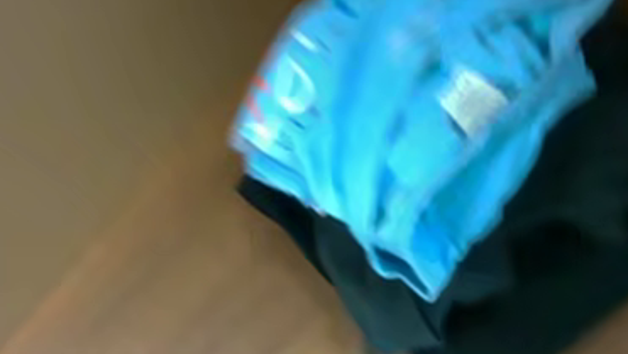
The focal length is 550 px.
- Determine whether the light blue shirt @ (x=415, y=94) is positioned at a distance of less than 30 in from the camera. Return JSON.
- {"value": true}
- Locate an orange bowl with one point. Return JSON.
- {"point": null}
